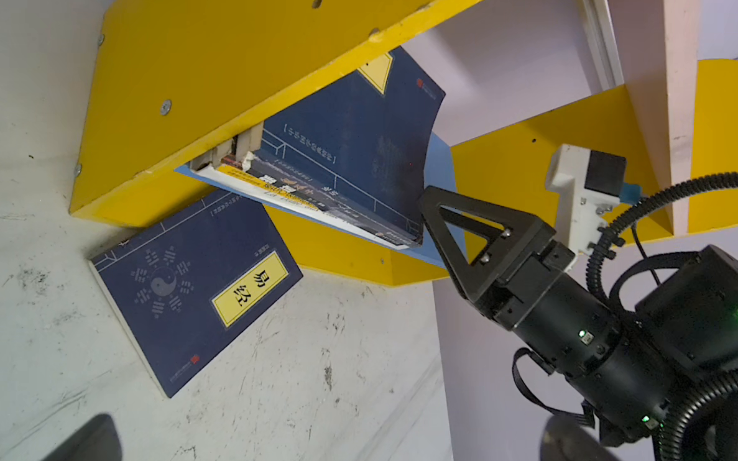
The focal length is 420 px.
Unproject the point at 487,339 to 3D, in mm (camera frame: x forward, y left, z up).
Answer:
(866, -229, -198)

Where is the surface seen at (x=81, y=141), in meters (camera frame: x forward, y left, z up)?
(0.344, 0.253, 0.073)

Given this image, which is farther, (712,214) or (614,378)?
(712,214)

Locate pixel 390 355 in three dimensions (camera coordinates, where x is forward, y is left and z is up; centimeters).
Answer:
(69.4, -3.1, -18.6)

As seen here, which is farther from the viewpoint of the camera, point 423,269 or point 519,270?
point 423,269

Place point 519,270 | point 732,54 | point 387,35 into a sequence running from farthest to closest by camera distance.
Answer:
point 732,54 > point 519,270 > point 387,35

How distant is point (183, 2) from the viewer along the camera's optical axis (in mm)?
284

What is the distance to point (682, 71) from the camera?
0.706ft

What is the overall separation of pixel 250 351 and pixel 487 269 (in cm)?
28.8

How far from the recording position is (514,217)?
0.947ft

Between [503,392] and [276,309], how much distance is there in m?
0.529

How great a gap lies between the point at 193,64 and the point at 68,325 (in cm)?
21.5

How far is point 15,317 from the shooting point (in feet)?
0.935

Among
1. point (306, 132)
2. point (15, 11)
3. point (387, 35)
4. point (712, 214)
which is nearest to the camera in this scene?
point (387, 35)

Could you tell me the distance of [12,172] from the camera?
0.977 ft

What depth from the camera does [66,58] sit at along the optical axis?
0.345 metres

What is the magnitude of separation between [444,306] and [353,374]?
369 mm

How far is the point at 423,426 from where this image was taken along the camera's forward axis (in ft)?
2.398

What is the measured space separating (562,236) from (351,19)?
0.751 feet

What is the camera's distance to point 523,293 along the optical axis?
287 mm

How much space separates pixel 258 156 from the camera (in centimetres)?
23.0

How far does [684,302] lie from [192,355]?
37.6 cm

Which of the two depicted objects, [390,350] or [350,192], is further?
[390,350]
